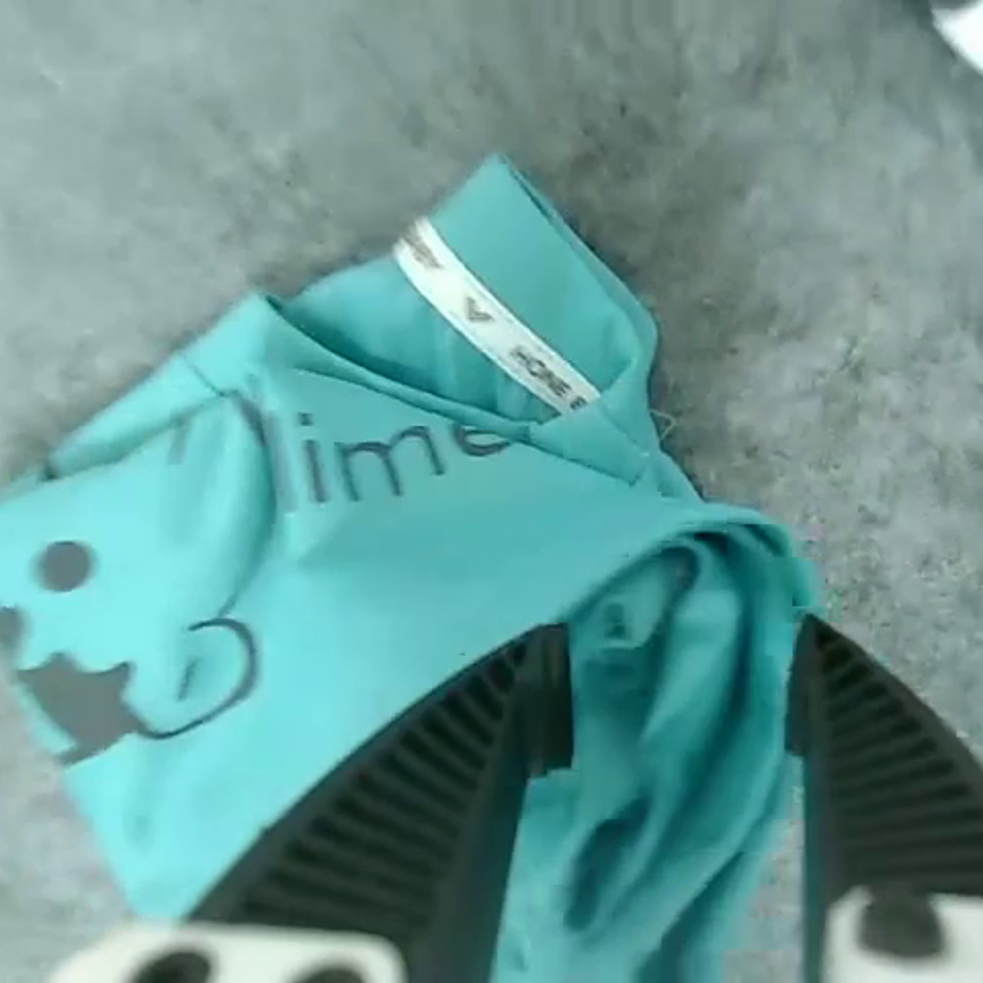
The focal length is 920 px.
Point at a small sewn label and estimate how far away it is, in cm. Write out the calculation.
Pixel: (457, 295)
Edges: (404, 237), (575, 408)
Size in the image = √((575 - 404)² + (408 - 237)²) = 242 px
Physical size ≈ 4.7 cm
Distance = focal length × physical size / size in the image = 920 × 4.7 / 242 = 17.9 cm
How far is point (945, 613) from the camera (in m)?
0.207
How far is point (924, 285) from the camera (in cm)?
20.0
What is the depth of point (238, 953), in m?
0.073
